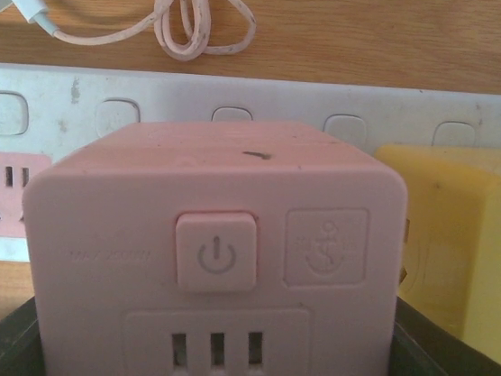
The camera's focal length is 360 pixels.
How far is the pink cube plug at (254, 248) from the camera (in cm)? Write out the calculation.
Real size ≈ 5.7 cm
Endpoints: (29, 248), (401, 248)
Apparent size = 401 − 29 = 372 px
Depth = focal length × real size ÷ apparent size = 360 × 5.7 ÷ 372 = 5.5 cm
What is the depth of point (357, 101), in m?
0.129
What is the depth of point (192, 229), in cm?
5.1
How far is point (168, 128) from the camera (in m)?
0.101
